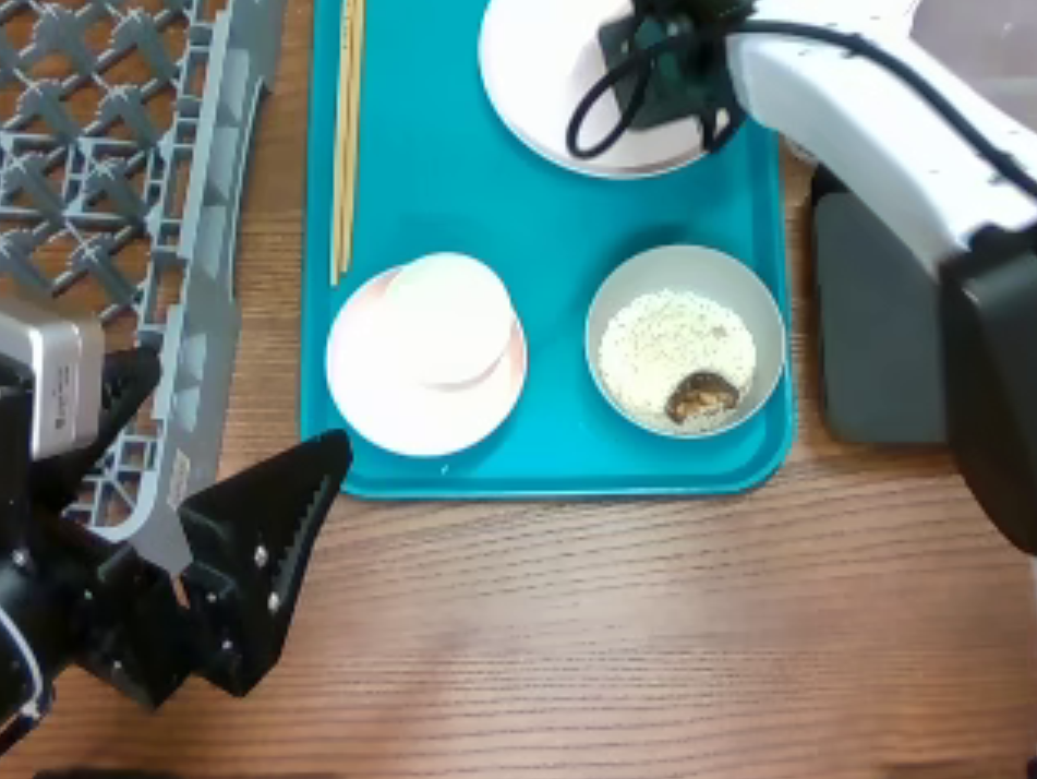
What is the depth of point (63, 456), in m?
0.546
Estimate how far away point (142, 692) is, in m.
0.463
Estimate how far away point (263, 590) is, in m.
0.481
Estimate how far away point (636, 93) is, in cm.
85.1
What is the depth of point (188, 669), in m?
0.471
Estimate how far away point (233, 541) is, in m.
0.440
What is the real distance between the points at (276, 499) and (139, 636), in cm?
5.7
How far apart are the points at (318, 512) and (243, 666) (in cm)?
5.8
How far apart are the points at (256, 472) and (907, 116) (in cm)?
28.4
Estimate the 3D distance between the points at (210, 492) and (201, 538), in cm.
1.6
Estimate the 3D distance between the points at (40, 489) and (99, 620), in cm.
4.6
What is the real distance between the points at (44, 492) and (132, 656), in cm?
6.0
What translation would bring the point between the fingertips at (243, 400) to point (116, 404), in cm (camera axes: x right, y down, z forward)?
-5.0, 0.3, 1.8
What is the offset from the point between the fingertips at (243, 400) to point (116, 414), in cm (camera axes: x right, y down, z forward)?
-5.0, 0.7, 1.7
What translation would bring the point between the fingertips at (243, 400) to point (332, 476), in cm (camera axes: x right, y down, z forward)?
3.6, 2.1, -3.6
